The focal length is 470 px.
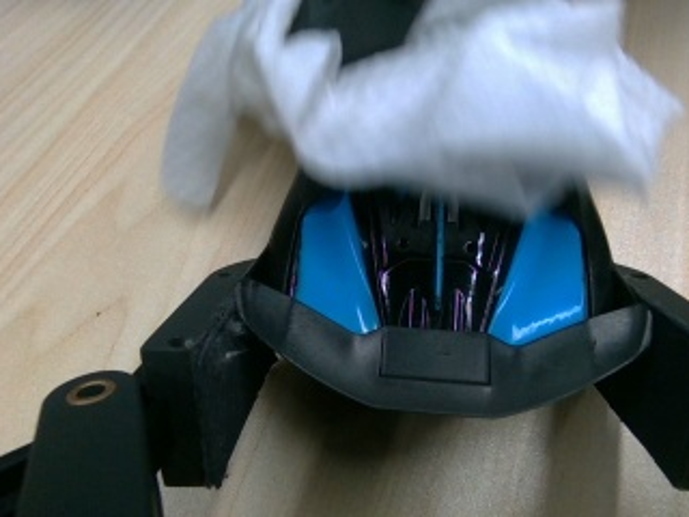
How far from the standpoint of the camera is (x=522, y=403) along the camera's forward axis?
0.202ft

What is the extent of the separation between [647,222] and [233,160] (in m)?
0.116

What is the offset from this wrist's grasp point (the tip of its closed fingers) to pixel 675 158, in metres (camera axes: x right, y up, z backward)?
(0.073, 0.036, -0.011)

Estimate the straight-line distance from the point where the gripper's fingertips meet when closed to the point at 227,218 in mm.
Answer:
57

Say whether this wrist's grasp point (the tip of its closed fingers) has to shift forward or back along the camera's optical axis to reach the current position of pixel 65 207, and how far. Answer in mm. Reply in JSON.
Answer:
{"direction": "forward", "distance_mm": 27}

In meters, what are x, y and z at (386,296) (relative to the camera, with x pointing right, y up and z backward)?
(0.007, -0.006, -0.078)

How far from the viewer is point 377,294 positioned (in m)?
0.077

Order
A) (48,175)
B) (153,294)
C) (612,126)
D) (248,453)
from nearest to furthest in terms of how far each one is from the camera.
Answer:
1. (612,126)
2. (248,453)
3. (153,294)
4. (48,175)

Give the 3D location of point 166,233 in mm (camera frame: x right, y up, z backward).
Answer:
(-48, 7, -131)

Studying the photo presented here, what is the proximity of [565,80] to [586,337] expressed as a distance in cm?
3.7

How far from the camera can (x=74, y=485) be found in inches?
1.95

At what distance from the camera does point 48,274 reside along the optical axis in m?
0.129

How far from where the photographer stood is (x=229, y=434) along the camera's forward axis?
3.00 inches

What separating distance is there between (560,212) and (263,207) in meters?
0.080

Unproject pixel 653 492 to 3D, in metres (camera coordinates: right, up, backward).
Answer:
(0.061, -0.046, -0.086)

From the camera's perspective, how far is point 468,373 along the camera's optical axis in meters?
0.063

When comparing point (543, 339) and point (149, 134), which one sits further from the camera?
point (149, 134)

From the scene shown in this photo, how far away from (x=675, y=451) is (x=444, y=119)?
59 millimetres

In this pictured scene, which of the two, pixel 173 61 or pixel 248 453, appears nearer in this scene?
pixel 248 453

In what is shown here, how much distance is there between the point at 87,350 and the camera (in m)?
0.117

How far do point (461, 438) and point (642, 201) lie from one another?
0.079 meters

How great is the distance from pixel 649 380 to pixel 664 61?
123 millimetres

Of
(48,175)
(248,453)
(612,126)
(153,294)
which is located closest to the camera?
(612,126)

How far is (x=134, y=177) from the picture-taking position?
0.142 meters

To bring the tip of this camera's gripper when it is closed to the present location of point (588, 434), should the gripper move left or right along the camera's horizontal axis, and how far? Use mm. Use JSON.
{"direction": "right", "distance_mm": 32}

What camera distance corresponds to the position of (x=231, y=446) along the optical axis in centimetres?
7.7

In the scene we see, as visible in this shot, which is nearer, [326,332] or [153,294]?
[326,332]
